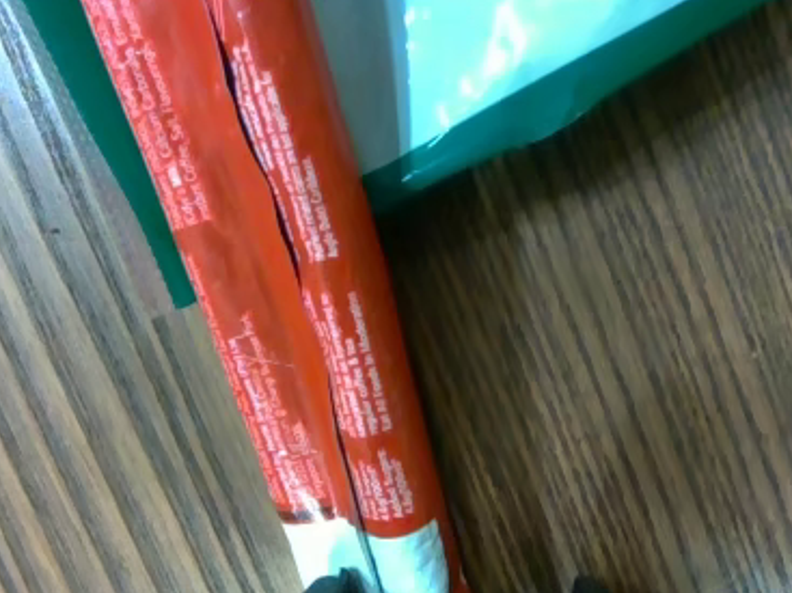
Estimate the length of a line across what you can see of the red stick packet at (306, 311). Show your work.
Actual size ≈ 2.3 cm
Opposite edges: (217, 345), (387, 281)
Size in pixels = √((387 - 217)² + (345 - 281)²) = 182 px
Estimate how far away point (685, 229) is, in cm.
8.5
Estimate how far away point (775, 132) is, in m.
0.081
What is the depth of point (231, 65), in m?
0.072
